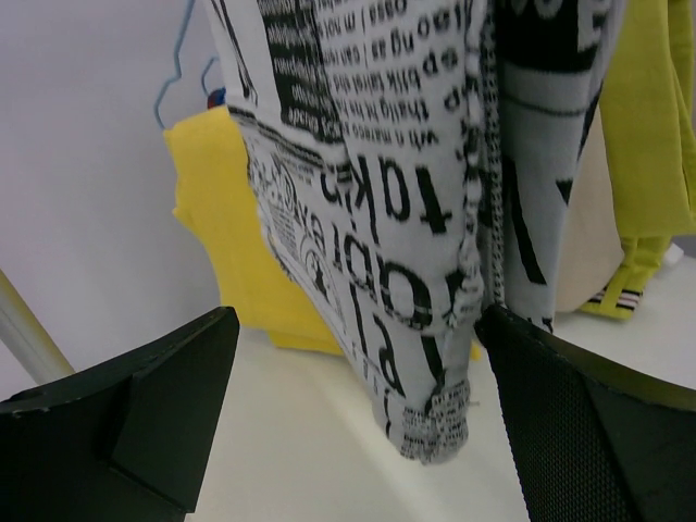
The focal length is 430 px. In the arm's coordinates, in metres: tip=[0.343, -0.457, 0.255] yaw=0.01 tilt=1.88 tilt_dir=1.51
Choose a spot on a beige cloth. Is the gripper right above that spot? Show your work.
Beige cloth: at (591, 252)
Where the gripper would land: below the picture
Error right in the picture ≈ 0.179 m
Error up in the picture ≈ 0.213 m
Picture right, in the arm's axes = (cos(yaw), sin(yaw)) = (cos(0.01), sin(0.01)) = (1.000, 0.010)
Picture up, in the arm's axes = (-sin(yaw), cos(yaw)) = (-0.010, 1.000)
Move = error right * picture right + error up * picture up = 0.179 * (1.000, 0.010) + 0.213 * (-0.010, 1.000) = (0.177, 0.215) m
Target = tip + move = (0.343, -0.457) + (0.177, 0.215) = (0.520, -0.242) m
Distance to move = sqrt(0.177^2 + 0.215^2) = 0.278 m
Lined up (within 0.02 m)? 0.278 >= 0.02, so no
